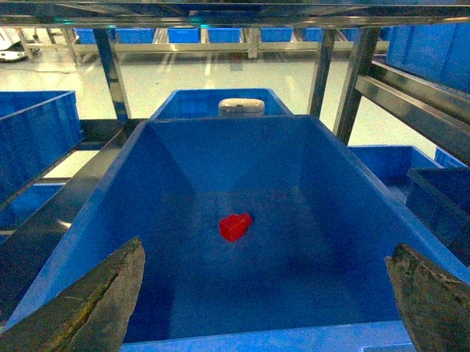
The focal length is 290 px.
the small red block depth (cm)	52
lateral correction for the small red block	left
